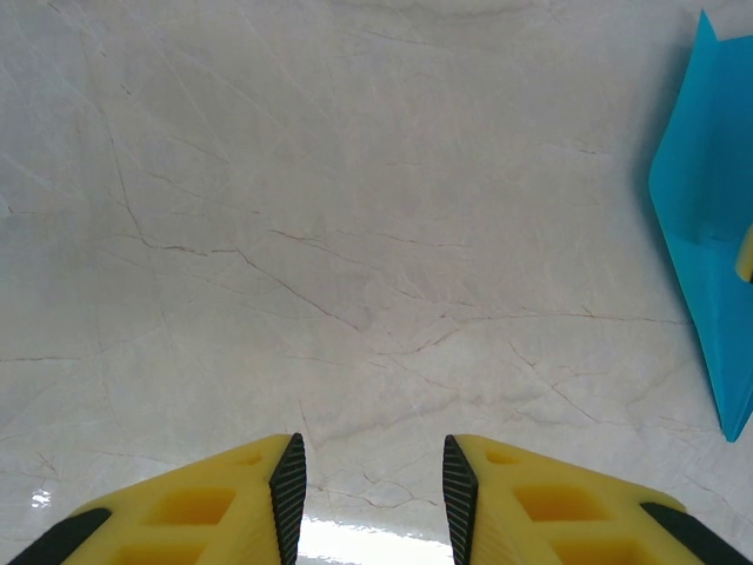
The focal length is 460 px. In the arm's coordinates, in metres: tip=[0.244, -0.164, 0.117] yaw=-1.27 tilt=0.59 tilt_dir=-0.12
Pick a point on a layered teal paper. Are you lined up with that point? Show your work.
Layered teal paper: at (701, 170)
Spot straight below the gripper: (306, 388)
Gap right in the image ≈ 0.202 m
Gap up in the image ≈ 0.105 m
Image right, in the arm's axes = (cos(yaw), sin(yaw)) = (cos(-1.27), sin(-1.27)) = (0.296, -0.955)
Image up, in the arm's axes = (-sin(yaw), cos(yaw)) = (0.955, 0.296)
Move = gap right × image right + gap up × image up = 0.202 × (0.296, -0.955) + 0.105 × (0.955, 0.296) = (0.160, -0.162) m
Goal = tip + move = (0.244, -0.164) + (0.160, -0.162) = (0.404, -0.326) m
Distance to move = √(0.160² + (-0.162)²) = 0.228 m
Lined up (within 0.02 m)? 0.228 ≥ 0.02, so no
